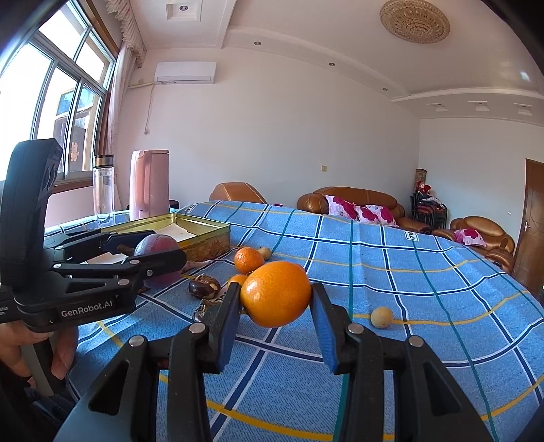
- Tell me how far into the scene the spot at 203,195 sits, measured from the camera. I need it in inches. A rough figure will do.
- Approx. 100in.
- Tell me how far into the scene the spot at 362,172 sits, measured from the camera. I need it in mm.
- Approx. 3193mm.
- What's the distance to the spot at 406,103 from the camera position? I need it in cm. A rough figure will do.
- Approx. 289cm.
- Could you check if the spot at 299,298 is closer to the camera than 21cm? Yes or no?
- Yes.
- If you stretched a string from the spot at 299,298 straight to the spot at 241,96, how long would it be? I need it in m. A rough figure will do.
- Approx. 2.91m.
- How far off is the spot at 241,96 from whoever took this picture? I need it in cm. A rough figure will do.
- Approx. 230cm.
